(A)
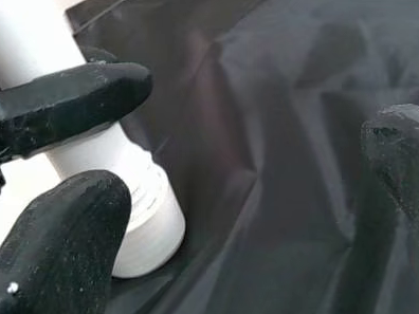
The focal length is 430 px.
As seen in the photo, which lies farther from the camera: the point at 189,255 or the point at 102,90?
The point at 189,255.
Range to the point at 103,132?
7.9 inches.
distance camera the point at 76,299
3.0 inches.
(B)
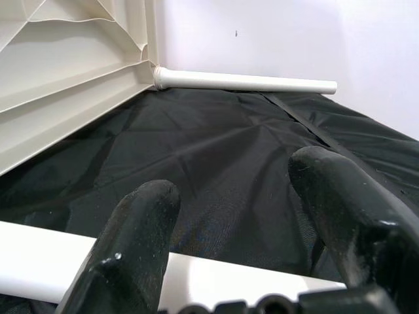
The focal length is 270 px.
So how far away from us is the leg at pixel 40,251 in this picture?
5.3 inches.
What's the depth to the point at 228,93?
21.5 inches.
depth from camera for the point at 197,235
7.0 inches.
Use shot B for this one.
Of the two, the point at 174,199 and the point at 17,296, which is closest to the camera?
The point at 174,199.
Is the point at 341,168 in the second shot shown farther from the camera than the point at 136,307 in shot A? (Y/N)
N.
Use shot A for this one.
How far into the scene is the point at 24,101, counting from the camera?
6.7 inches.
